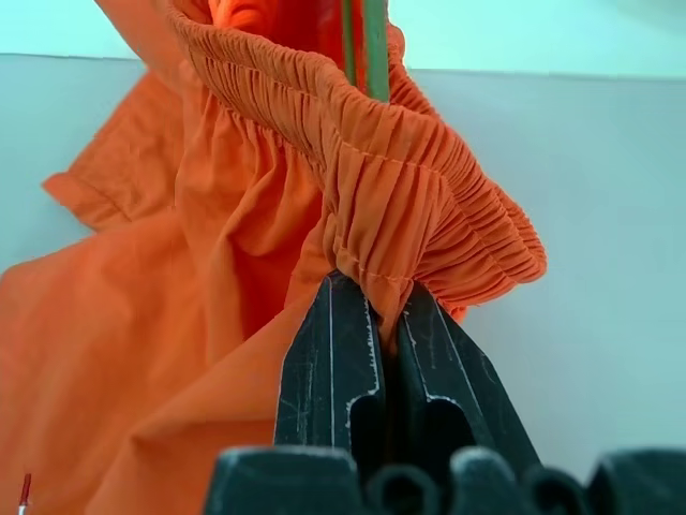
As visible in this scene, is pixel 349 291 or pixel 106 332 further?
pixel 106 332

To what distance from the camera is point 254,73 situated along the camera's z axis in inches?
4.04

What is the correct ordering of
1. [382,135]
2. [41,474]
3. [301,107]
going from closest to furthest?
[382,135] → [301,107] → [41,474]

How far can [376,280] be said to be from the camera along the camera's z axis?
7.3cm

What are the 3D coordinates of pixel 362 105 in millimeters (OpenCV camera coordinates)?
(4, -23, 64)

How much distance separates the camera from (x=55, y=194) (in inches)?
10.53

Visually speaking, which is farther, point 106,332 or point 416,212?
point 106,332

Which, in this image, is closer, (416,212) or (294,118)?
(416,212)

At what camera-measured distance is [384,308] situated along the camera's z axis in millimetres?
71

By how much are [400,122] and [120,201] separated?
238 mm

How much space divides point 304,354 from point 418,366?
0.017 m

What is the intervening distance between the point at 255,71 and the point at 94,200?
20.2 cm

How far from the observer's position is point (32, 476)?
18.1 cm

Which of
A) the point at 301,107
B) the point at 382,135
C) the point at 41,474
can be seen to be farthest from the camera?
the point at 41,474

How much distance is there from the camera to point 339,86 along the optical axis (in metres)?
0.069

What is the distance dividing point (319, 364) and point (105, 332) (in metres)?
0.178

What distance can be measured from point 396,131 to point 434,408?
4.1 cm

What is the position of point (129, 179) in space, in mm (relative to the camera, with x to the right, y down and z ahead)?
(-129, -48, 260)

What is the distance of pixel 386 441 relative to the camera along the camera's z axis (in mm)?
63

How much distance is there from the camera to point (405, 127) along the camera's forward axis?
0.064m

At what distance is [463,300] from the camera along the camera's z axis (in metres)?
0.101

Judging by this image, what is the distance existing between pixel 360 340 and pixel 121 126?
0.908 ft

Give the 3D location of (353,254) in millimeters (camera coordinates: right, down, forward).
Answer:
(3, 0, 75)
